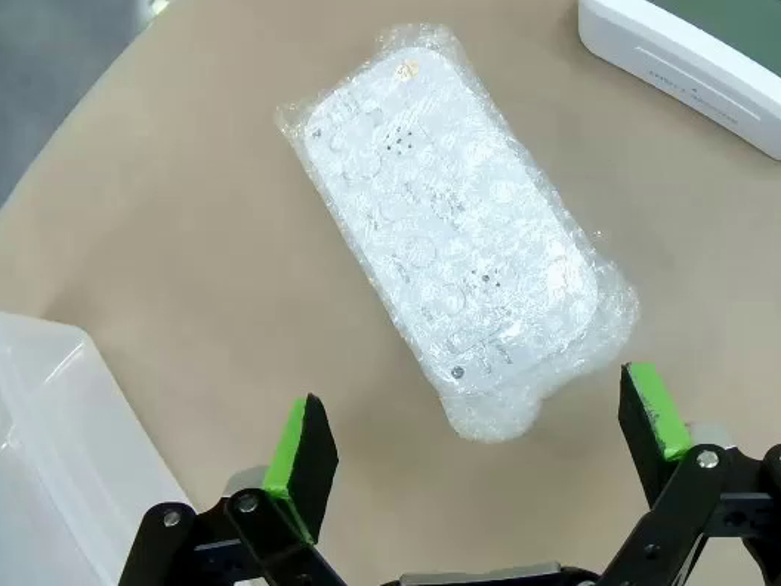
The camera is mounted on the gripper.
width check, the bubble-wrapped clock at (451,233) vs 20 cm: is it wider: No
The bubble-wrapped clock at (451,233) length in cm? 15.1
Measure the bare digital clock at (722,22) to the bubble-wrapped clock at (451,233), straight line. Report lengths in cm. 14.7
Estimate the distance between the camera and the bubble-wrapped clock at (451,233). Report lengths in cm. 19.8
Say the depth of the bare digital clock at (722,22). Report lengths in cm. 19.5
